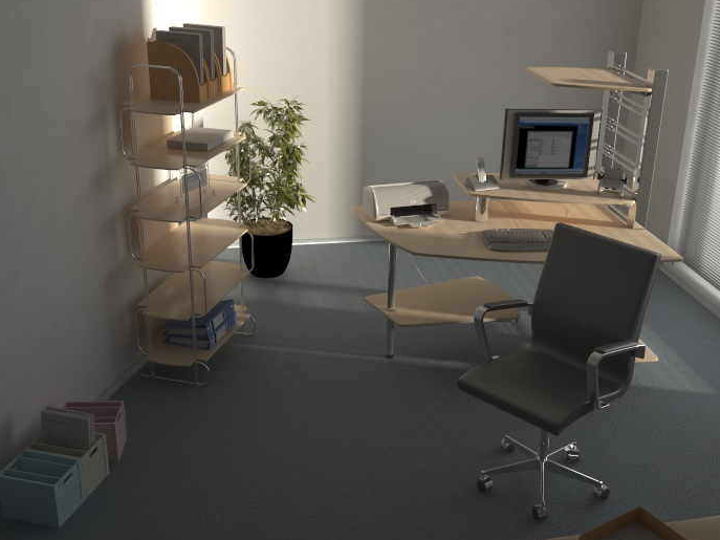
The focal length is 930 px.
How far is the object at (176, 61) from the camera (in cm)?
427.4
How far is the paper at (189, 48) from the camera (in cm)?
428.5
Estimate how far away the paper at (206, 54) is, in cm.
439.8
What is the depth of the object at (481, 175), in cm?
487.6
